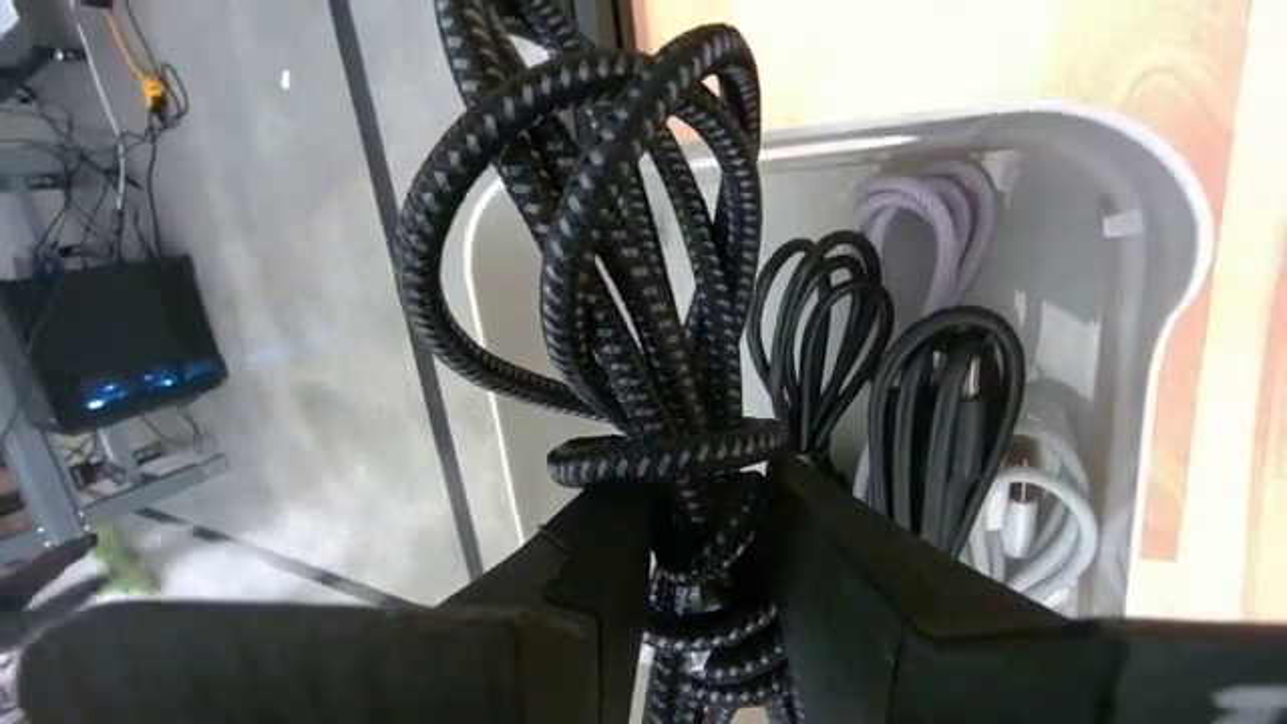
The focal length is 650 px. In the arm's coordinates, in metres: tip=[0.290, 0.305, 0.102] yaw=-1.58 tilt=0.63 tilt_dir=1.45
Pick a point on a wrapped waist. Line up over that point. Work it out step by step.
Wrapped waist: pixel (674, 467)
Spot straight below the gripper: (836, 392)
Gap right in the image: about 0.006 m, ignoring height (the point only appears left of the landing spot because of the viewpoint)
Gap up in the image: about 0.012 m, ignoring height (the point only appears below the landing spot because of the viewpoint)
Image right, in the arm's axes = (cos(yaw), sin(yaw)) = (cos(-1.58), sin(-1.58)) = (-0.009, -1.000)
Image up, in the arm's axes = (-sin(yaw), cos(yaw)) = (1.000, -0.009)
Move = gap right * image right + gap up * image up = 0.006 * (-0.009, -1.000) + 0.012 * (1.000, -0.009) = (0.012, -0.006) m
Goal = tip + move = (0.290, 0.305) + (0.012, -0.006) = (0.302, 0.299) m
Length of the move = sqrt(0.012^2 + (-0.006)^2) = 0.013 m
Already lined up (within 0.02 m)? 0.013 < 0.02, so yes
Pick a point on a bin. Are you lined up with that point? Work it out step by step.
Bin: pixel (1155, 240)
Spot straight below the gripper: (836, 392)
Gap right in the image: about 0.056 m
Gap up in the image: about 0.036 m
Image right, in the arm's axes = (cos(yaw), sin(yaw)) = (cos(-1.58), sin(-1.58)) = (-0.009, -1.000)
Image up, in the arm's axes = (-sin(yaw), cos(yaw)) = (1.000, -0.009)
Move = gap right * image right + gap up * image up = 0.056 * (-0.009, -1.000) + 0.036 * (1.000, -0.009) = (0.035, -0.056) m
Goal = tip + move = (0.290, 0.305) + (0.035, -0.056) = (0.325, 0.249) m
Length of the move = sqrt(0.035^2 + (-0.056)^2) = 0.066 m
Lined up (within 0.02 m)? 0.066 >= 0.02, so no
